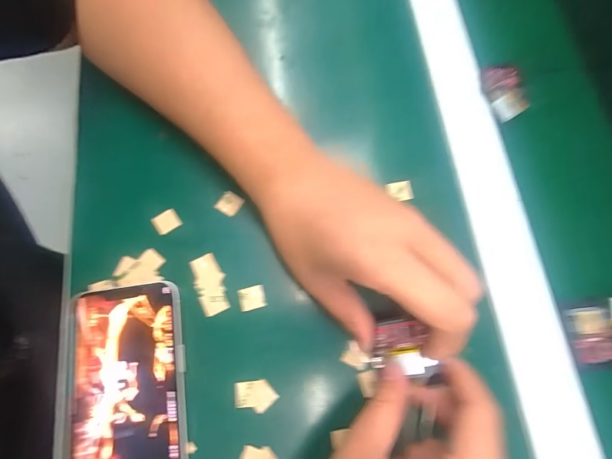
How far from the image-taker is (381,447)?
164 millimetres

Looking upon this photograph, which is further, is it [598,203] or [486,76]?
[598,203]

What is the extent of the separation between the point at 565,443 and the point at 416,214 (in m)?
0.53

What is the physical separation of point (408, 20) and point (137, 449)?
0.70m

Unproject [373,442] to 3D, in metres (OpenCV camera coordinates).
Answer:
(0.034, 0.108, 0.166)

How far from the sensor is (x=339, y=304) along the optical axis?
0.641ft

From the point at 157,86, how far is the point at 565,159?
0.74 m

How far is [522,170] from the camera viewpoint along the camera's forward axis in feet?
2.28

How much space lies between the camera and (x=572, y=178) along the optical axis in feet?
2.12

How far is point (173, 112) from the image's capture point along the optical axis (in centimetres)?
23.2

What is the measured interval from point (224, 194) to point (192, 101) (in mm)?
69

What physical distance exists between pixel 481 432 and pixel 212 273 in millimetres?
180

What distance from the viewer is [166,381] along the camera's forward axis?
209 mm

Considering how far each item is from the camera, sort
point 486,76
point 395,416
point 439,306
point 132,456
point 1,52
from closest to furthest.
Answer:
point 439,306 < point 395,416 < point 132,456 < point 1,52 < point 486,76

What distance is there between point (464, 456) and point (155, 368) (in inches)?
7.07

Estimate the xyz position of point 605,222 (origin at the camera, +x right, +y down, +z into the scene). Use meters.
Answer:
(0.569, -0.013, 0.621)

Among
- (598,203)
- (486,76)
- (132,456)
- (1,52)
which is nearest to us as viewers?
(132,456)

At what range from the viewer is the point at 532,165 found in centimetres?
68.2

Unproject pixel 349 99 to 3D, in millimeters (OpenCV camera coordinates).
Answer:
(108, -324, 819)

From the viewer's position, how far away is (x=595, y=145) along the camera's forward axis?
611mm

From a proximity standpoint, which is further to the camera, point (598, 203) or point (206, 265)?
point (598, 203)

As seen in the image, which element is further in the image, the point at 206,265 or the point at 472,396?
the point at 206,265

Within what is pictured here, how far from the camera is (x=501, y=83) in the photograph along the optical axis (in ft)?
0.90
